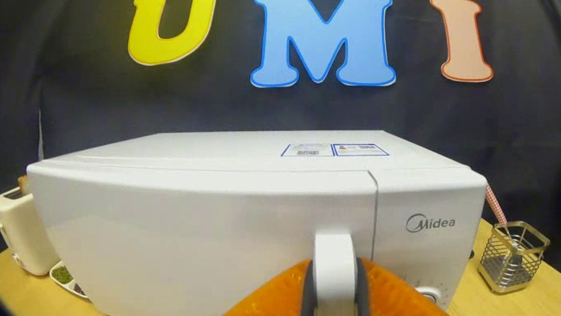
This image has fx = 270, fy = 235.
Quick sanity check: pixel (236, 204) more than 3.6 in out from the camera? Yep
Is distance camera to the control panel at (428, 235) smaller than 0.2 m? Yep
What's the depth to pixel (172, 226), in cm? 14.5 cm
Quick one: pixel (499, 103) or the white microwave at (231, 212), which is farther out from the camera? Pixel (499, 103)
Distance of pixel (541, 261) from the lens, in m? 0.203 m
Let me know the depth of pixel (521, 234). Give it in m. 0.274 m
